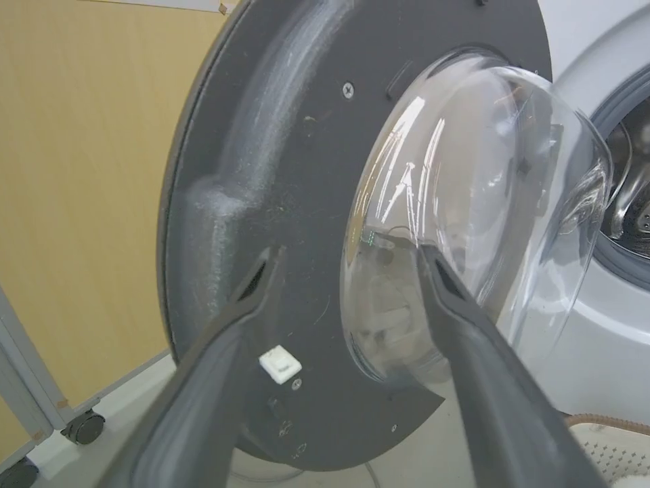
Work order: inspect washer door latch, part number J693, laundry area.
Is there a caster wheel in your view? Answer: Yes, there is.
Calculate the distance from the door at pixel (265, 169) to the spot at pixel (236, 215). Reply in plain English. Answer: About 2.6 cm apart.
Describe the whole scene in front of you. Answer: A round grey door with a bulging clear window hangs open in front of a white front-loading washing machine, whose metal drum is partly visible on the right. Two dark gripper fingers reach in from the bottom of the view. A light wood-coloured panel with casters stands on the left, and part of a perforated pale basket shows at the lower right.
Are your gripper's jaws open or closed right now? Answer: The gripper is open, with a gap between its two fingers.
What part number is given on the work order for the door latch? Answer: J693
